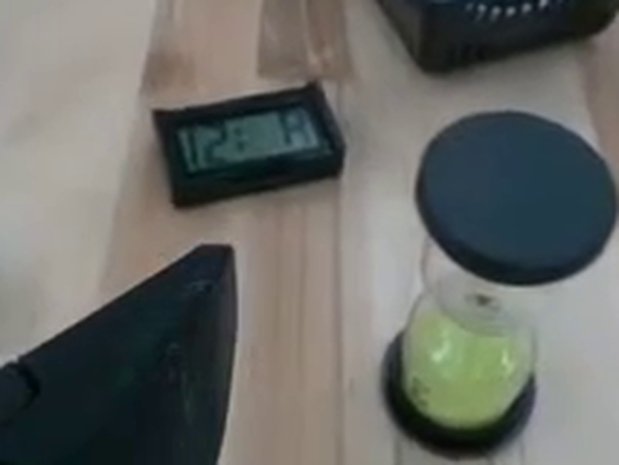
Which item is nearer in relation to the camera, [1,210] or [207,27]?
[1,210]

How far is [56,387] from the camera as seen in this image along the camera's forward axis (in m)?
0.07

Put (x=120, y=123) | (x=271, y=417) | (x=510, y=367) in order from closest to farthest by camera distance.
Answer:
1. (x=510, y=367)
2. (x=271, y=417)
3. (x=120, y=123)

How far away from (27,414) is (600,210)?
0.17m

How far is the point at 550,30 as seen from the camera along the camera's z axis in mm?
370

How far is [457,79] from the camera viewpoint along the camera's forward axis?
0.37m

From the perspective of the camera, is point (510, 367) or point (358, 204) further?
point (358, 204)

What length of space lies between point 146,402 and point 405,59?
0.32m

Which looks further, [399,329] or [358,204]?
[358,204]

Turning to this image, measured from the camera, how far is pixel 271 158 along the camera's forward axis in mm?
330

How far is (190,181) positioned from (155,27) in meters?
0.09

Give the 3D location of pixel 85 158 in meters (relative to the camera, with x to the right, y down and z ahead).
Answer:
(-0.079, -0.027, 0.342)

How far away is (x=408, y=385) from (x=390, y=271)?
51mm

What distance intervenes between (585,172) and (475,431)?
9.3 centimetres

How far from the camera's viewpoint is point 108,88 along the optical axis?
363mm

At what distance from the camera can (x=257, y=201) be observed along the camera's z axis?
333 mm

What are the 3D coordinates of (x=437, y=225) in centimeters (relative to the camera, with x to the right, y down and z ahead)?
(2.8, -0.2, 20.9)

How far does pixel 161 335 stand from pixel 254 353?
8.53 inches

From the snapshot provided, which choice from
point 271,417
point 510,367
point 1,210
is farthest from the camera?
point 1,210

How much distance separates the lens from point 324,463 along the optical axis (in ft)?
0.92

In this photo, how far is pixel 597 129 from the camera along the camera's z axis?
36.1 centimetres

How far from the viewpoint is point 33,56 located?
1.217 ft

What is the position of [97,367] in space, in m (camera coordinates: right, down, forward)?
(-0.017, 0.010, 0.078)
